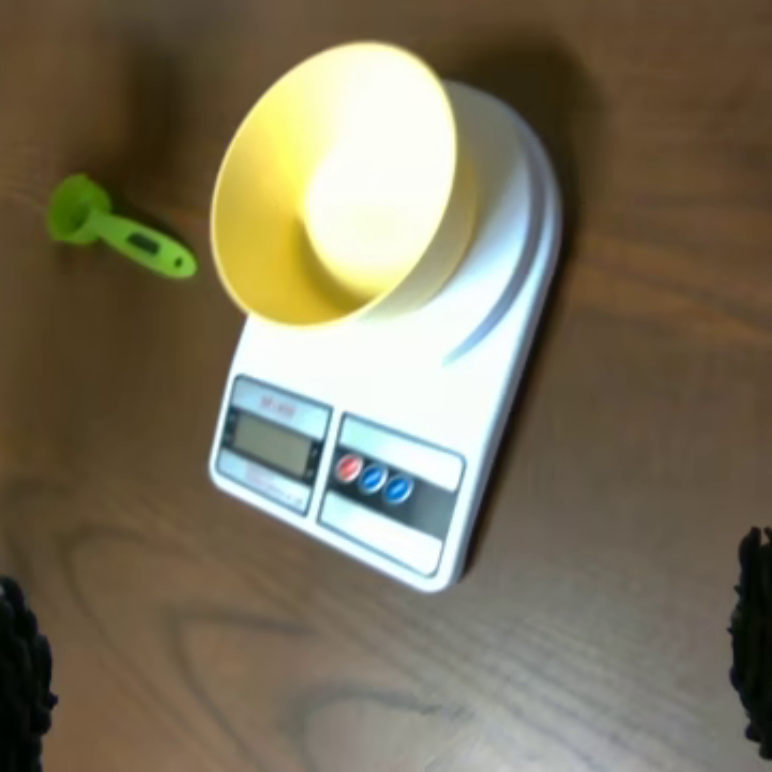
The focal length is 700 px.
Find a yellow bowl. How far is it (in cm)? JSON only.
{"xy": [346, 200], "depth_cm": 32.3}
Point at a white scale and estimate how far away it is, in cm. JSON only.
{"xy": [365, 406], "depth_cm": 32.2}
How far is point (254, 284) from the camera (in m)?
0.306
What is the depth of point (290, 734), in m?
0.341
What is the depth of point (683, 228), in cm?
28.2
